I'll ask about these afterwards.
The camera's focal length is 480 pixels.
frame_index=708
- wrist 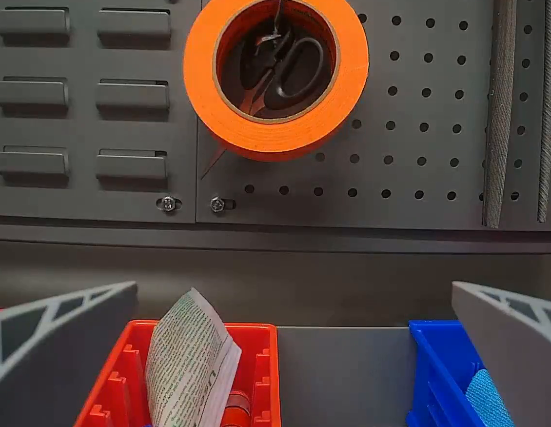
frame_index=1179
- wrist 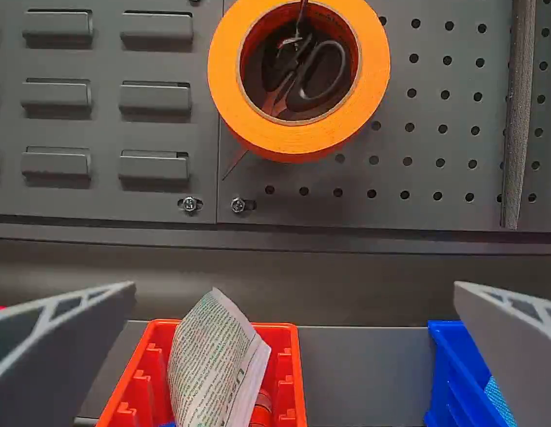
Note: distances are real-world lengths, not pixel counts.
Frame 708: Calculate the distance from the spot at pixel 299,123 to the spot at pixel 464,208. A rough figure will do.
16 centimeters
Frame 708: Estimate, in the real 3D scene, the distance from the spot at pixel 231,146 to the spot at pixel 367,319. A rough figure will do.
27 centimeters
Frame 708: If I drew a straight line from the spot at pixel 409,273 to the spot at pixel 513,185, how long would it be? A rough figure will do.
15 centimeters
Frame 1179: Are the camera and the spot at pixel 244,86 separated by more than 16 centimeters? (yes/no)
yes
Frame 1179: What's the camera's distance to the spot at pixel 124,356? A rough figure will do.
35 centimeters
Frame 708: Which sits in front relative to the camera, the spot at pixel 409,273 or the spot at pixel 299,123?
the spot at pixel 299,123
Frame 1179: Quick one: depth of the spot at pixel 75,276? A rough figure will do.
48 centimeters
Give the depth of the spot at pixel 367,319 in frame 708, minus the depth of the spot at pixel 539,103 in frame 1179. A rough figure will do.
15 centimeters
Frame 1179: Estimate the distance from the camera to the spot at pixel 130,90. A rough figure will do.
33 centimeters
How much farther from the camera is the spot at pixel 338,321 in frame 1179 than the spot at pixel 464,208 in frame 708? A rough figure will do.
13 centimeters
